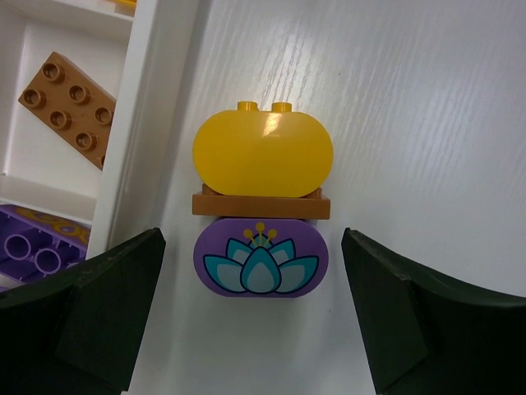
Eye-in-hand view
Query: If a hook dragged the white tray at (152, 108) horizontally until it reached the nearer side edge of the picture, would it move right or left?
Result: Left.
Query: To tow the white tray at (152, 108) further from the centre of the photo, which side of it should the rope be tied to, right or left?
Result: Left.
